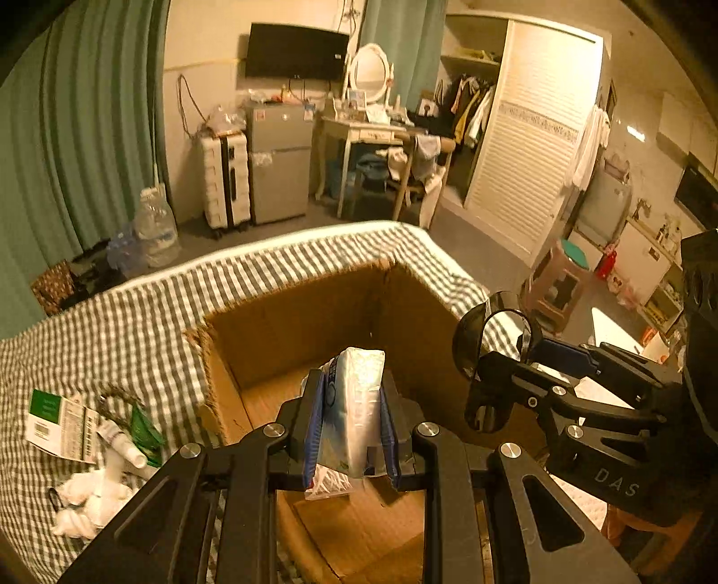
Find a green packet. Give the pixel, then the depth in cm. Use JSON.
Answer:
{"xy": [146, 431], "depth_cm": 23.1}

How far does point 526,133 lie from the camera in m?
1.43

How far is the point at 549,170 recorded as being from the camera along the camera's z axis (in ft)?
4.61

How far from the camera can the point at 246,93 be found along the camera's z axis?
4.396 feet

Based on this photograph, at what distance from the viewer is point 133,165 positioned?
1246 millimetres

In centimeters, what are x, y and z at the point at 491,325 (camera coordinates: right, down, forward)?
(26.3, 3.1, 46.0)

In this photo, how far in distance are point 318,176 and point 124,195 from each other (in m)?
1.53

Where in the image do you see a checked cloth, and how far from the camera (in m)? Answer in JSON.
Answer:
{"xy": [125, 314], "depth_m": 0.355}

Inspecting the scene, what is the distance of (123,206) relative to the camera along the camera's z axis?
1387 mm

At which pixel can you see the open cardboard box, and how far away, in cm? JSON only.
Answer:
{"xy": [286, 324], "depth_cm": 28.6}

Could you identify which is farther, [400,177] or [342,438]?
[400,177]

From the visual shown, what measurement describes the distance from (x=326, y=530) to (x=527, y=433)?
228mm

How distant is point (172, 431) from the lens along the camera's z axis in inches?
10.56

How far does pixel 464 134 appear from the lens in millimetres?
1937

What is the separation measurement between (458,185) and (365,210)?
3.630ft

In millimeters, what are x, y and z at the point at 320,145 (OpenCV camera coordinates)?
(-208, -1216, 1812)

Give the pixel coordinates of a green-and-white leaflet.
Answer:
(59, 422)

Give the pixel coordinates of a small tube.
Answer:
[122, 445]

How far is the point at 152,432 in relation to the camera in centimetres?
22.9

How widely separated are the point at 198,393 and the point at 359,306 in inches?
9.37

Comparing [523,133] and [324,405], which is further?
[523,133]

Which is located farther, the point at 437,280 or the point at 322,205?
the point at 322,205
